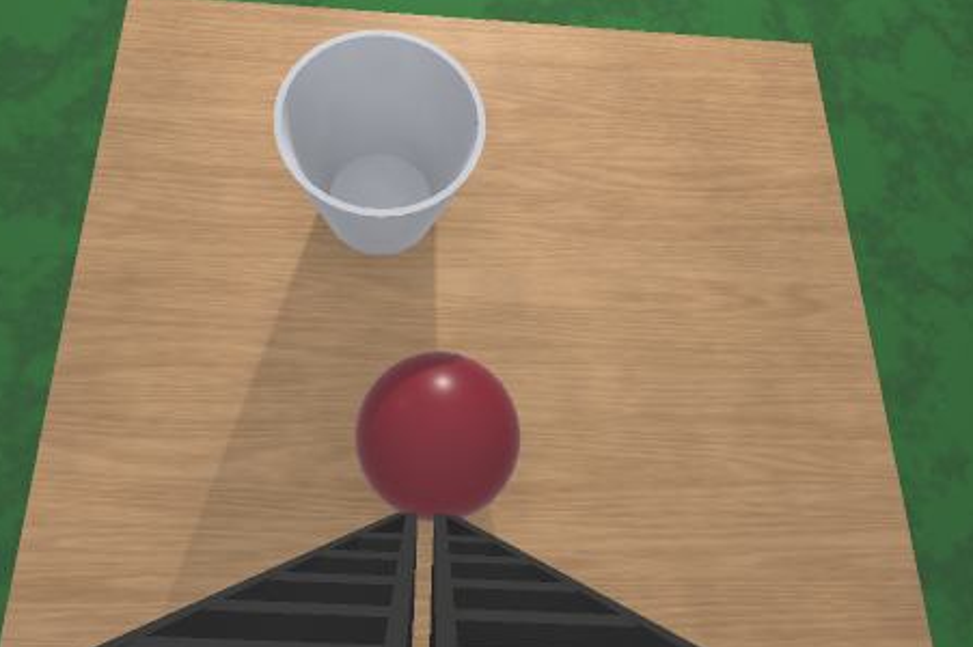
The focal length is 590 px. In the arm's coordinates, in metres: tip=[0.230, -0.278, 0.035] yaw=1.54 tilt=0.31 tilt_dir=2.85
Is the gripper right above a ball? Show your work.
Ball: pixel (436, 436)
Going straight down, the gripper lands at: (399, 504)
Offset right in the image ≈ 0.012 m
Offset up in the image ≈ 0.025 m
Image right, in the arm's axes = (cos(yaw), sin(yaw)) = (cos(1.54), sin(1.54)) = (0.031, 1.000)
Image up, in the arm's axes = (-sin(yaw), cos(yaw)) = (-1.000, 0.031)
Move = offset right × image right + offset up × image up = 0.012 × (0.031, 1.000) + 0.025 × (-1.000, 0.031) = (-0.025, 0.013) m
Goal = tip + move = (0.230, -0.278) + (-0.025, 0.013) = (0.205, -0.265) m
Distance to move = √((-0.025)² + 0.013²) = 0.028 m
Lined up (within 0.02 m)? 0.028 ≥ 0.02, so no
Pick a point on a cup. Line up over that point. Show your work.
Cup: pixel (378, 134)
Going straight down, the gripper lands at: (399, 504)
Offset right in the image ≈ -0.018 m
Offset up in the image ≈ 0.178 m
Image right, in the arm's axes = (cos(yaw), sin(yaw)) = (cos(1.54), sin(1.54)) = (0.031, 1.000)
Image up, in the arm's axes = (-sin(yaw), cos(yaw)) = (-1.000, 0.031)
Move = offset right × image right + offset up × image up = -0.018 × (0.031, 1.000) + 0.178 × (-1.000, 0.031) = (-0.179, -0.012) m
Goal = tip + move = (0.230, -0.278) + (-0.179, -0.012) = (0.051, -0.290) m
Distance to move = √((-0.179)² + (-0.012)²) = 0.179 m
Already lined up (within 0.02 m)? 0.179 ≥ 0.02, so no
